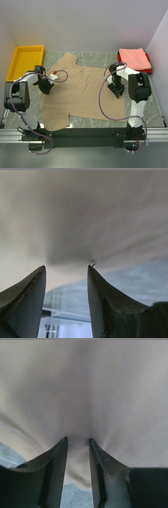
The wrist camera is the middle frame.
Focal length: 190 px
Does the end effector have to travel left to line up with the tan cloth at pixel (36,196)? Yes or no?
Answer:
Yes.
